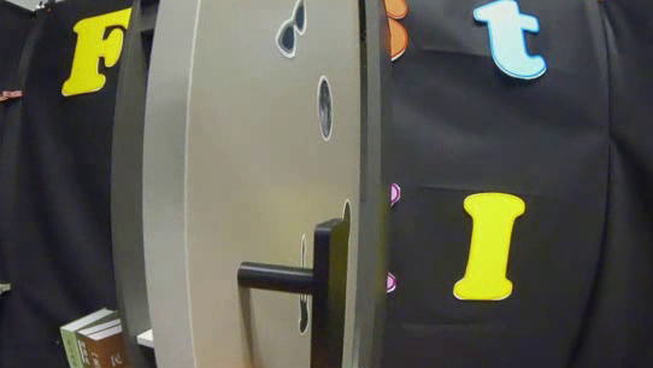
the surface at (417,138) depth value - 89 cm
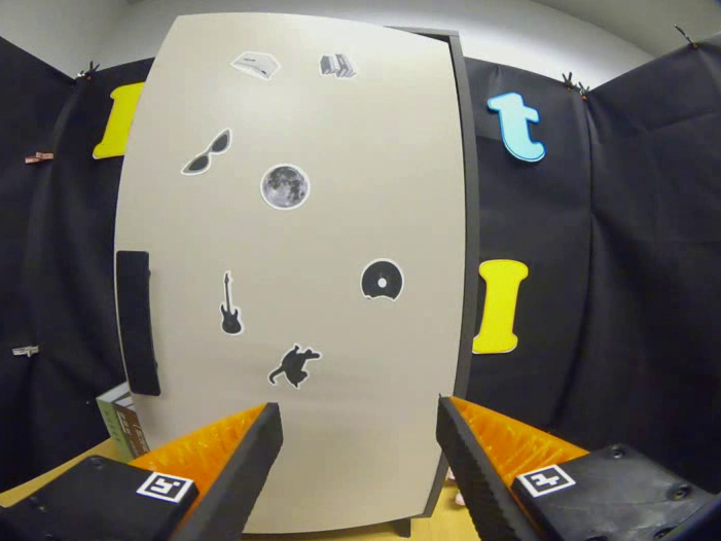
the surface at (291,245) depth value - 31 cm
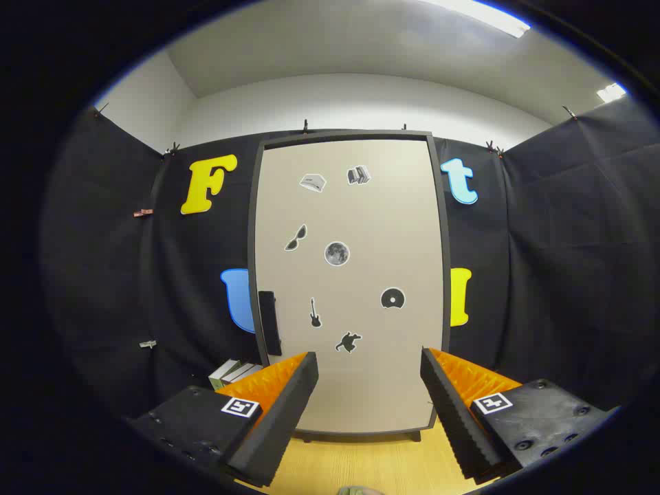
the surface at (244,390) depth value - 9 cm
